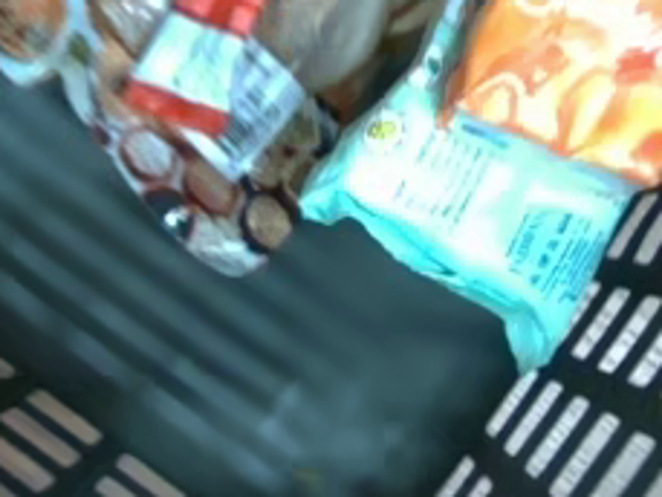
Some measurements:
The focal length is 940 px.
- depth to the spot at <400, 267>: 34.1 centimetres
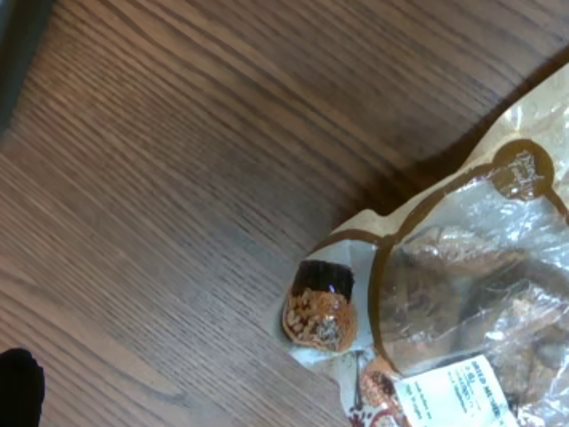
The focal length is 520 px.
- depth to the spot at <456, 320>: 20.0 centimetres
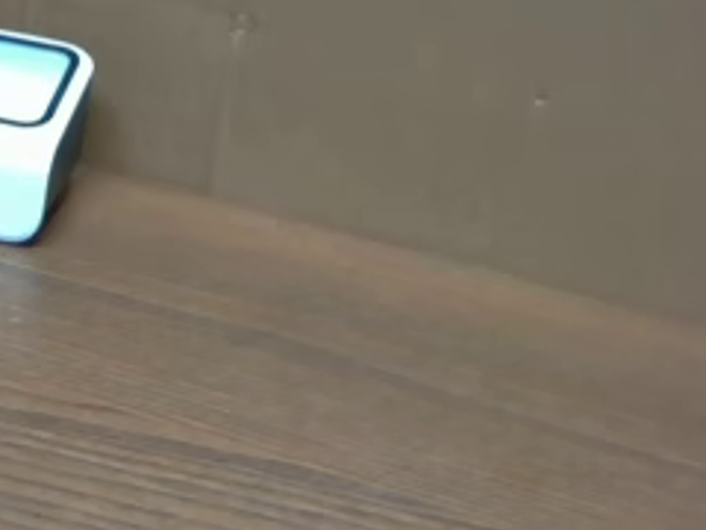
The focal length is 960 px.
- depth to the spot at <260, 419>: 43.8 centimetres
